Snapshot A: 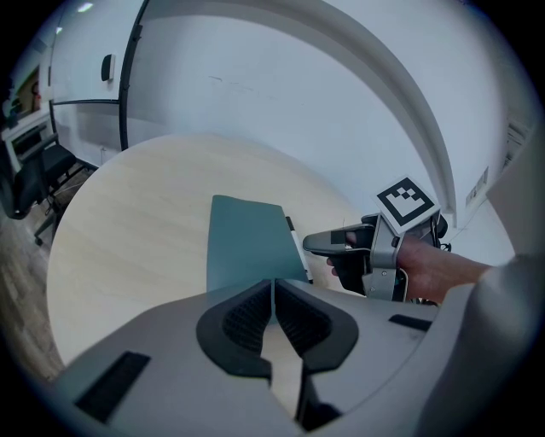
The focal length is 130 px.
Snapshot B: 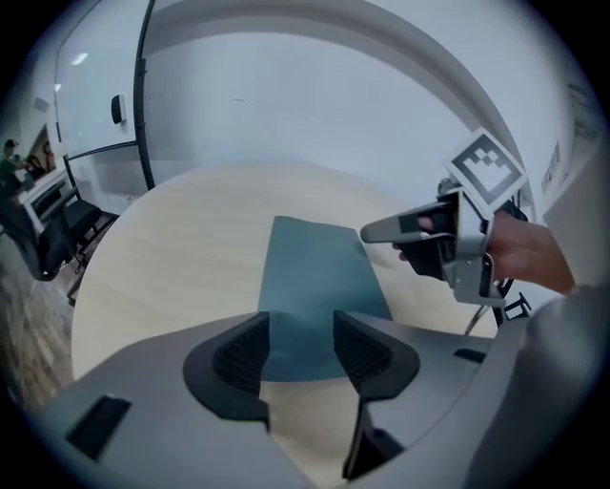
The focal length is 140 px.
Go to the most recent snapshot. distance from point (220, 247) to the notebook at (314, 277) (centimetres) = 13.8
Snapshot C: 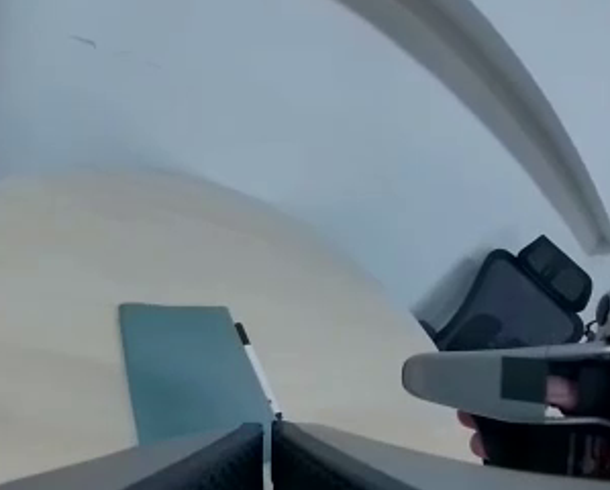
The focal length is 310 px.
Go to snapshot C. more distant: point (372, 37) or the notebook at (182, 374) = point (372, 37)
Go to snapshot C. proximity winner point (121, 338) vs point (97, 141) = point (121, 338)
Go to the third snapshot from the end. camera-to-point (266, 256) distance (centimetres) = 20.9
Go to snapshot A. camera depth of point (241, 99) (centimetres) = 52.1
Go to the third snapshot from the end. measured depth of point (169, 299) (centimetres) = 11.7
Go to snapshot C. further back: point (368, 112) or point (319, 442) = point (368, 112)
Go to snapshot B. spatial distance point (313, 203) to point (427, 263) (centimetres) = 25.9
